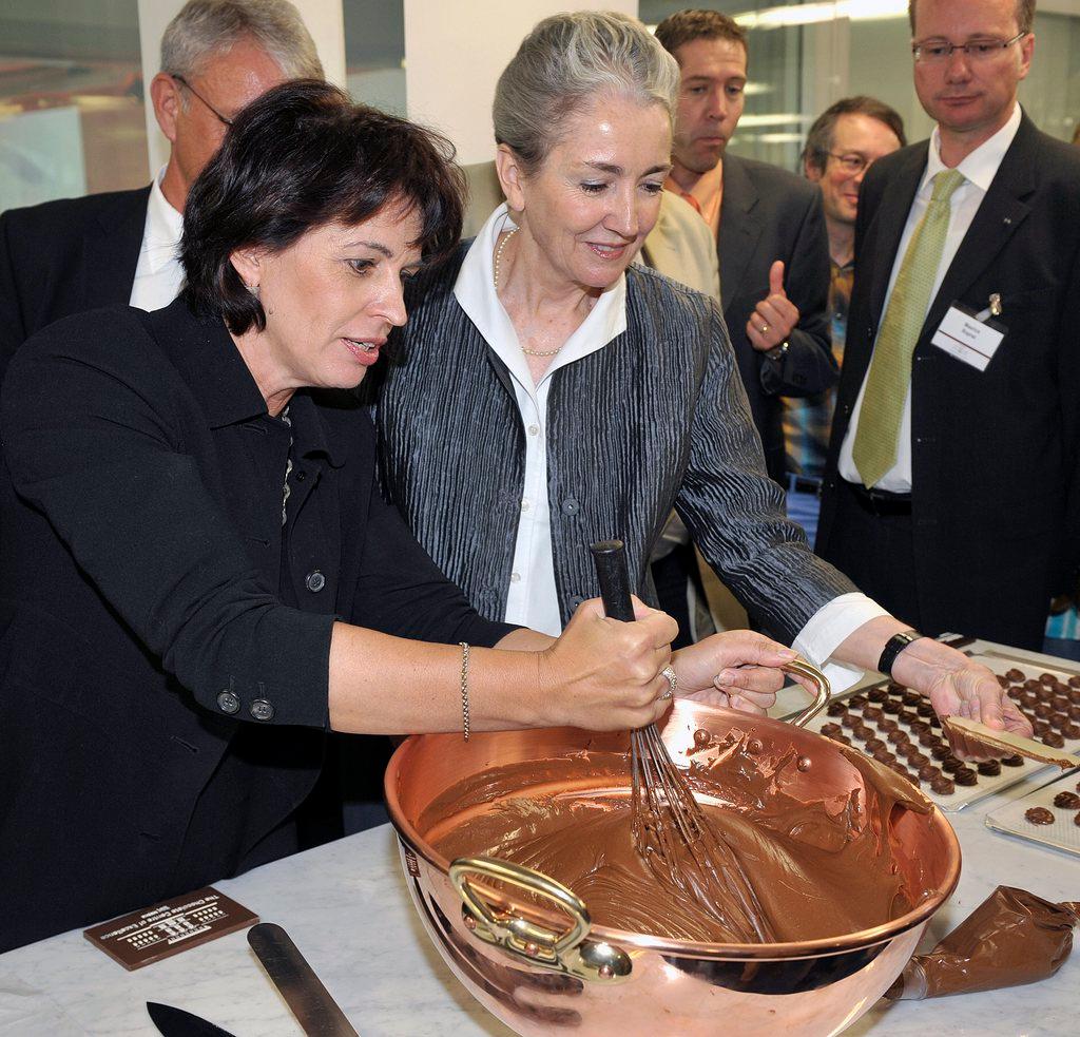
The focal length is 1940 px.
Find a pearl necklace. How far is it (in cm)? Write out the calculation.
Position in the image: (497, 291)
Edges: (499, 242), (541, 356)
Span in the image = √((541 - 499)² + (356 - 242)²) = 121 px
Physical span ≈ 11.7 cm
Distance = focal length × physical span / span in the image = 1940 × 11.7 / 121 = 187.6 cm
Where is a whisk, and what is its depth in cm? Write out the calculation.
Position in the image: (675, 803)
Edges: (594, 543), (736, 939)
Span in the image = √((736 - 594)² + (939 - 543)²) = 421 px
Physical span ≈ 28.5 cm
Distance = focal length × physical span / span in the image = 1940 × 28.5 / 421 = 131.3 cm
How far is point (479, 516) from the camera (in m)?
1.81
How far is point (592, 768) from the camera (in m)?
1.43
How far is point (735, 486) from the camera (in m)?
1.85
